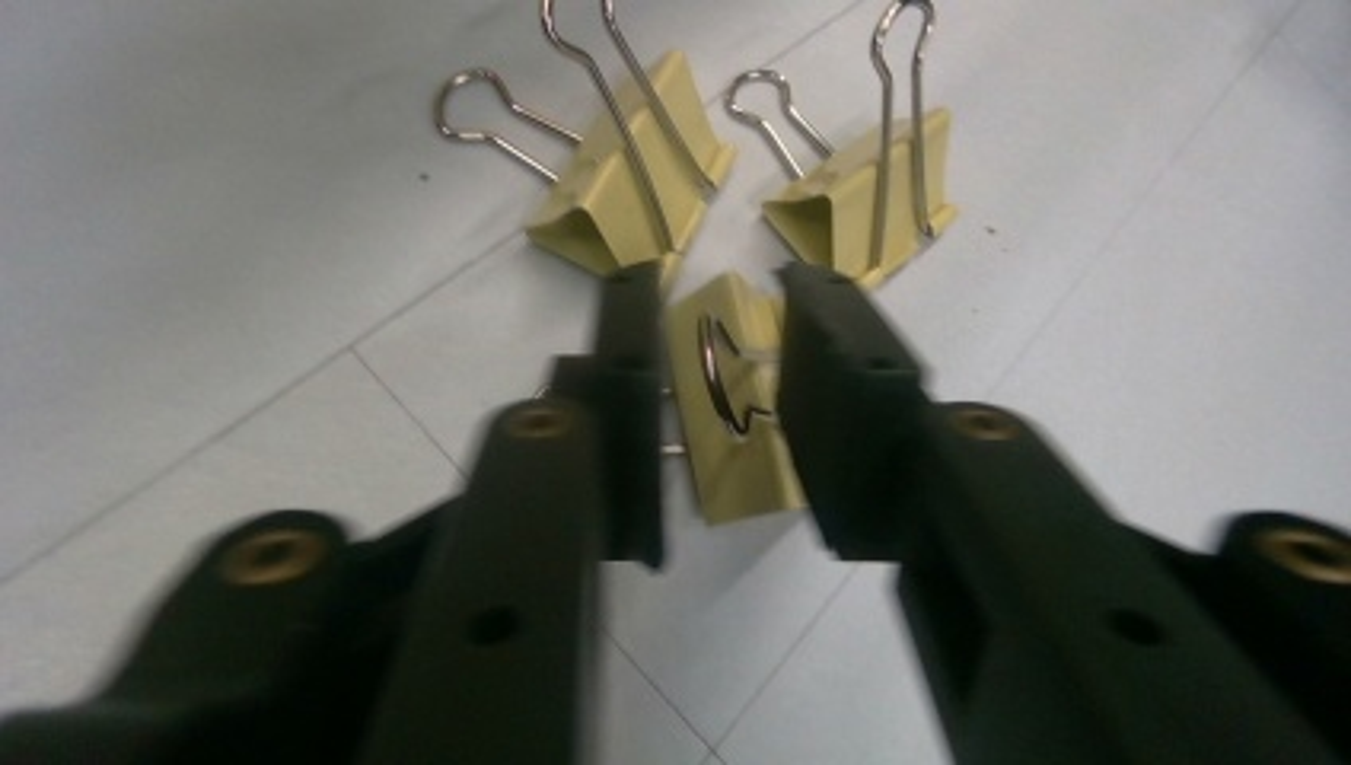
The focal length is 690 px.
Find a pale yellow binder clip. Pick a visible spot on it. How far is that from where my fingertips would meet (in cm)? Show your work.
Where the fingertips would meet: pixel (706, 352), depth: about 10.8 cm
Pale yellow binder clip: pixel (724, 326), depth: about 11.1 cm
Forward = object depth - fingertip depth = 11.1 - 10.8 = 0.3 cm
Right of the fingertips: about 0.3 cm
Down from the fingertips: about -0.4 cm
Distance = sqrt(forward^2 + right^2 + down^2) = sqrt(0.3^2 + 0.3^2 + (-0.4)^2) = 0.6 cm
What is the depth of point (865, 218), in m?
0.14
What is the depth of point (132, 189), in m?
0.11
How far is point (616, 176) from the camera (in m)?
0.12
